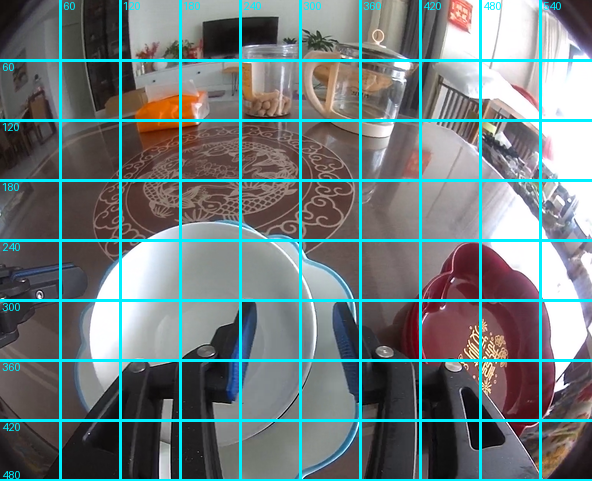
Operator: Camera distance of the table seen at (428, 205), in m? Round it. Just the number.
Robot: 0.29
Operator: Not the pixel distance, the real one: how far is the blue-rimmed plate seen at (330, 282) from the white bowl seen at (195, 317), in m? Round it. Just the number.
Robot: 0.08
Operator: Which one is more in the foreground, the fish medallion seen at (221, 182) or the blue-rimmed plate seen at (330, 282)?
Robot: blue-rimmed plate
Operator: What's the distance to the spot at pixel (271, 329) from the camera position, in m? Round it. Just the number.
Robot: 0.11
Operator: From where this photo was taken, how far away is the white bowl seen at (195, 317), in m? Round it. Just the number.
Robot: 0.12
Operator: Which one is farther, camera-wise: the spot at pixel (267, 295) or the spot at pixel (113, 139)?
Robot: spot at pixel (113, 139)
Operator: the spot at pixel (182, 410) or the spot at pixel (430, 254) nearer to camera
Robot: spot at pixel (182, 410)
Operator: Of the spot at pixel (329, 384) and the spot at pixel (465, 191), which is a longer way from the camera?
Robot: spot at pixel (465, 191)
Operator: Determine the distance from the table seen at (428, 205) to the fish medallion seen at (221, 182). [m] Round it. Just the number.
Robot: 0.28
